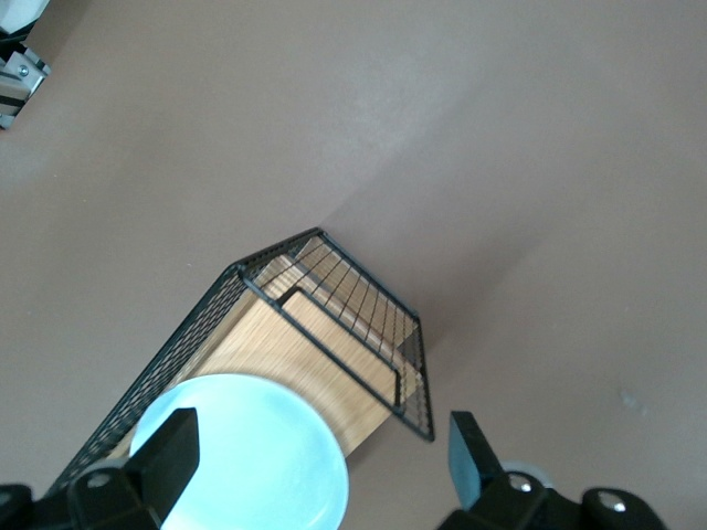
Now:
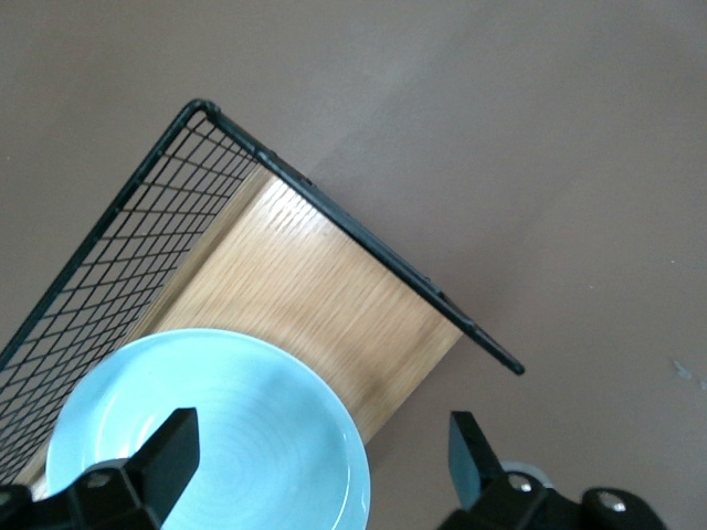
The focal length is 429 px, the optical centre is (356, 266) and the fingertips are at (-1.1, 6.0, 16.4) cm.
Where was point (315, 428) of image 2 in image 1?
[310, 444]
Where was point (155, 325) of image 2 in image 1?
[198, 367]
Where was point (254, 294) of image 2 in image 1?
[271, 347]
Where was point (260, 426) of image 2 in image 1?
[269, 442]
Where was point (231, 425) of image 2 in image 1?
[249, 441]
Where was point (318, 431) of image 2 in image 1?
[312, 445]
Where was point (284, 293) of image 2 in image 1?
[292, 348]
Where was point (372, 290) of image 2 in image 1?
[353, 353]
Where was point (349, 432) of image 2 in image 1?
[334, 447]
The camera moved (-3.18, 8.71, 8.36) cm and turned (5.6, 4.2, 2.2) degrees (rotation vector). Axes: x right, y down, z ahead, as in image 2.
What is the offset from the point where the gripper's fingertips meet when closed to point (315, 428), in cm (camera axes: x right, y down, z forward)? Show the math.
In image 1: (310, 444)
Lens distortion: small
Corrected for the turn = (310, 444) rotated by (-5.6, -4.2, -2.2) degrees = (283, 500)
Parallax in y = 500 - 428 = 72 px
Pixels from centre = 500 - 266 = 234 px
Depth = (focal length · move down - pixels from centre · move ahead) / parallax = (429 · 8.71 - 234 · 8.36) / 72 = (3736.59 - 1956.24) / 72 = 1780.35 / 72 = 24.7 cm
Right of the camera = (x - centre x) · depth / focal length = (315 - 356) · 24.7 / 429 = -2.4 cm
Down from the camera = (y - centre y) · depth / focal length = (428 - 266) · 24.7 / 429 = 9.3 cm
Offset = (right, down, depth) - fingertips = (-2.4, 9.3, 24.7) - (-1.1, 6.0, 16.4) = (-1.3, 3.3, 8.3) cm
Between the fingers? no
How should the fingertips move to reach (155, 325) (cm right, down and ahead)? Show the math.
In image 1: (198, 367)
Lens distortion: small
Corrected for the turn = (198, 367) rotated by (-5.6, -4.2, -2.2) degrees = (161, 423)
Parallax in y = 423 - 325 = 98 px
Pixels from centre = 423 - 266 = 157 px
Depth = (focal length · move down - pixels from centre · move ahead) / parallax = (429 · 8.71 - 157 · 8.36) / 98 = (3736.59 - 1312.52) / 98 = 2424.07 / 98 = 24.7 cm
Right of the camera = (x - centre x) · depth / focal length = (155 - 356) · 24.7 / 429 = -11.6 cm
Down from the camera = (y - centre y) · depth / focal length = (325 - 266) · 24.7 / 429 = 3.4 cm
Offset = (right, down, depth) - fingertips = (-11.6, 3.4, 24.7) - (-1.1, 6.0, 16.4) = (-10.5, -2.6, 8.3) cm
Between the fingers? no
